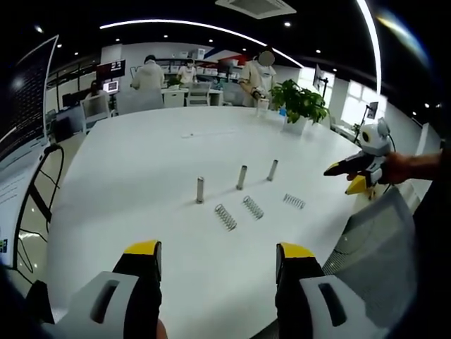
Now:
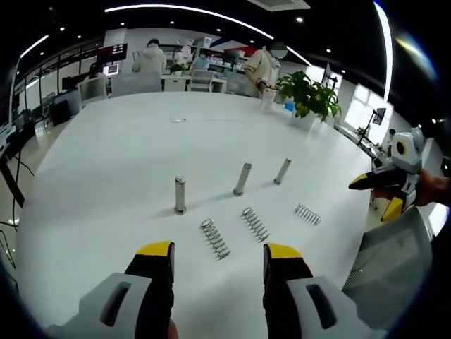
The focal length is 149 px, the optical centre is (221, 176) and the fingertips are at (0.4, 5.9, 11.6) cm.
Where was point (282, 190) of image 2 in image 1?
[274, 184]
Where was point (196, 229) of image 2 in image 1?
[212, 212]
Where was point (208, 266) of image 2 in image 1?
[222, 235]
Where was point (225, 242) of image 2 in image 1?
[233, 219]
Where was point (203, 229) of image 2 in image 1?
[217, 212]
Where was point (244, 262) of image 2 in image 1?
[247, 231]
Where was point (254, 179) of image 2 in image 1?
[250, 178]
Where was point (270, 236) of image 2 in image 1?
[264, 214]
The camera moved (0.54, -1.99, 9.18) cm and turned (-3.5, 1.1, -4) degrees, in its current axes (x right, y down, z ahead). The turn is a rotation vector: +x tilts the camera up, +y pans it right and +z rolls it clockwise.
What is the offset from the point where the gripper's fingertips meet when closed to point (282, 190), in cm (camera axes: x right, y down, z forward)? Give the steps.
Match in image 1: (274, 184)
Lens distortion: too large to triangulate
Estimated depth ≈ 27.9 cm
Right of the camera ≈ 12.2 cm
Down from the camera ≈ 2.8 cm
From the fingertips = (right, down, depth) − fingertips = (12.2, 2.8, 27.9) − (0.4, 5.9, 11.6) = (11.8, -3.1, 16.3) cm
Between the fingers? no
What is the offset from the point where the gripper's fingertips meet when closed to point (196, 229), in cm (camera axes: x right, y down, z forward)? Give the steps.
Match in image 1: (212, 212)
Lens distortion: too large to triangulate
Estimated depth ≈ 18.4 cm
Right of the camera ≈ -3.3 cm
Down from the camera ≈ 6.9 cm
From the fingertips = (right, down, depth) − fingertips = (-3.3, 6.9, 18.4) − (0.4, 5.9, 11.6) = (-3.7, 1.0, 6.8) cm
Between the fingers? no
